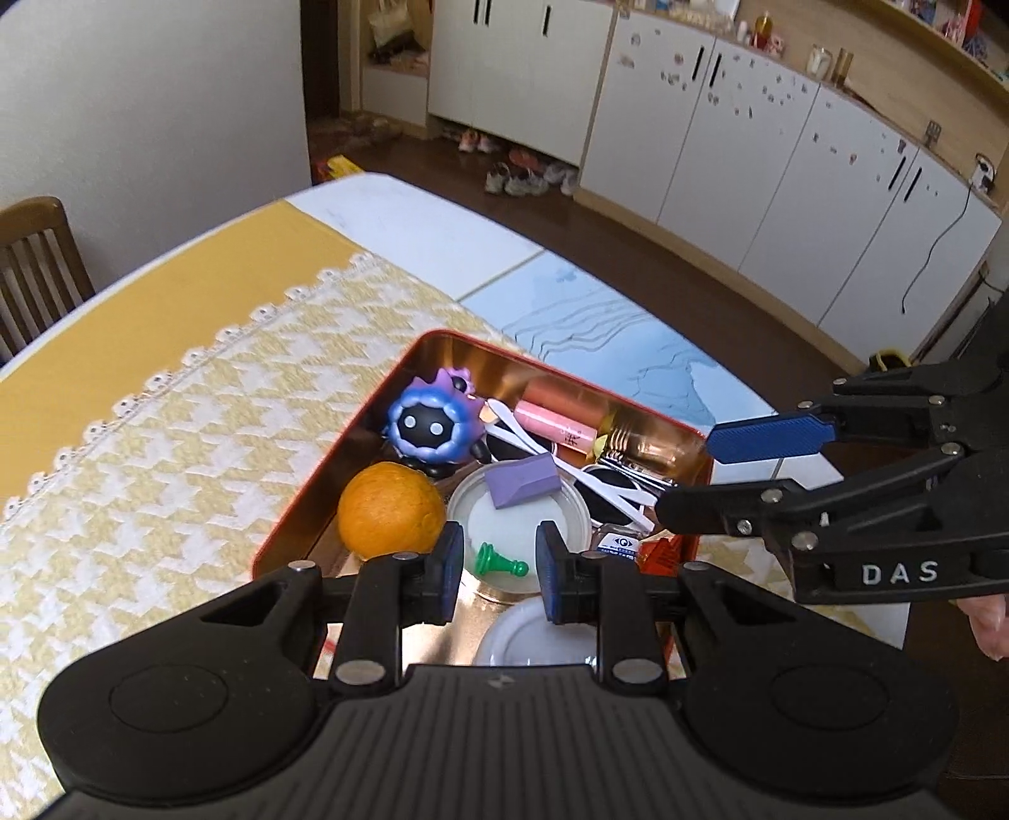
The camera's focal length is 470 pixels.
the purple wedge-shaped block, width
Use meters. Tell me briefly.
Roughly 0.023 meters.
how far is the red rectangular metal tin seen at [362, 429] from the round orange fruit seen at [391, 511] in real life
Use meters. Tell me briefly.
Best guess: 0.054 meters.
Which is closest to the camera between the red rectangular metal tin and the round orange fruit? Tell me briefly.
Should be the round orange fruit.
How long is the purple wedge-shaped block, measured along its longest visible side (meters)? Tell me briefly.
Approximately 0.038 meters.
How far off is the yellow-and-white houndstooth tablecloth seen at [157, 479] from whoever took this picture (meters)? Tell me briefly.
Maybe 0.254 meters.
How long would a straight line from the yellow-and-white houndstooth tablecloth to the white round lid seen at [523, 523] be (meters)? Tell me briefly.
Around 0.242 meters, point to point.
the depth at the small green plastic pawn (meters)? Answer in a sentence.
It's about 0.223 meters away.
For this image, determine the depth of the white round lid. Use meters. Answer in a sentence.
That's 0.243 meters.
